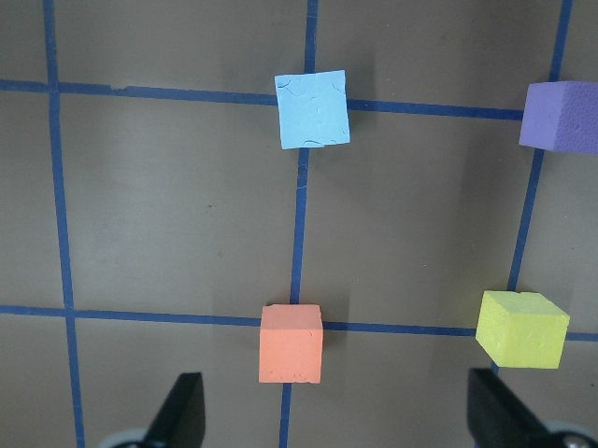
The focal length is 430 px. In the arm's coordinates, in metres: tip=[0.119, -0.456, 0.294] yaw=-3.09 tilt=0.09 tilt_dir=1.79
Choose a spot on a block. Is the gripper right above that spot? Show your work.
Block: at (312, 100)
Spot straight below the gripper: (308, 224)
Error right in the image ≈ 0.004 m
Error up in the image ≈ 0.119 m
Image right, in the arm's axes = (cos(yaw), sin(yaw)) = (cos(-3.09), sin(-3.09)) = (-0.999, -0.052)
Image up, in the arm's axes = (-sin(yaw), cos(yaw)) = (0.052, -0.999)
Move = error right · image right + error up · image up = 0.004 · (-0.999, -0.052) + 0.119 · (0.052, -0.999) = (0.002, -0.119) m
New position = tip + move = (0.119, -0.456) + (0.002, -0.119) = (0.121, -0.575) m
Distance to move = √(0.002² + (-0.119)²) = 0.119 m
Lined up (within 0.02 m)? 0.119 ≥ 0.02, so no
